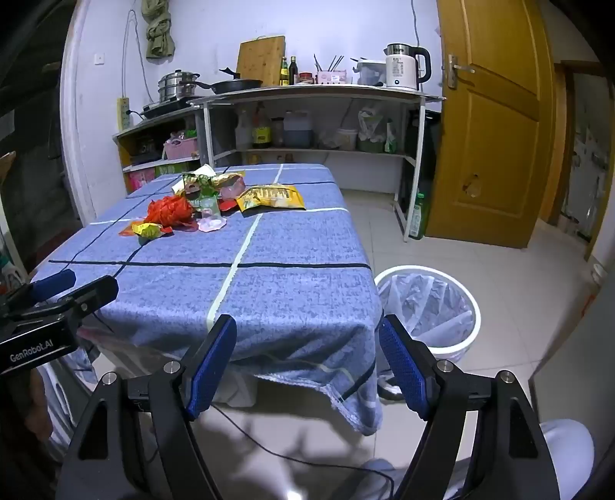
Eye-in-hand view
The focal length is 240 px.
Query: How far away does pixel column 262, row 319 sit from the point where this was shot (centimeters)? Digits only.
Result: 18.9
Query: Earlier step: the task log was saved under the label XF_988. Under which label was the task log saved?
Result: The task log was saved under the label XF_988.
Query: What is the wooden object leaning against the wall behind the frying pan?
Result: A cutting board
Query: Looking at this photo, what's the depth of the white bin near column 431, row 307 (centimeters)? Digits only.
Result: 50.3
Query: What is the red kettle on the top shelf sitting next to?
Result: The kettle is white and black, not red, and it sits next to a plastic container.
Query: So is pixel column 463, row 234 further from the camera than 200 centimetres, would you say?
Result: No
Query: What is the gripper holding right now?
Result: Nothing
